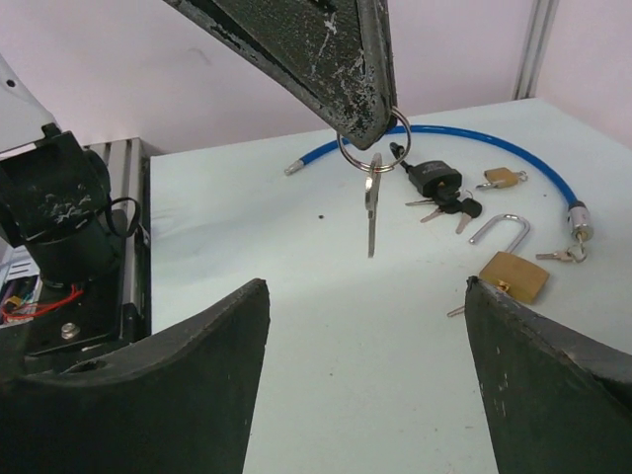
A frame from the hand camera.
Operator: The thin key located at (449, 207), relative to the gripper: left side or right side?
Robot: Right
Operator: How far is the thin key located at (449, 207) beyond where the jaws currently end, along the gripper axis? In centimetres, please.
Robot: 27.7 cm
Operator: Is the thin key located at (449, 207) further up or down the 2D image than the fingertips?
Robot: Up
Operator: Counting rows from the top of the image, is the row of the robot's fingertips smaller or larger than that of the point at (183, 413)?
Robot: Smaller
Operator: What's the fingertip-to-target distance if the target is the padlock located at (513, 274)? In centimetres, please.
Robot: 30.7 cm
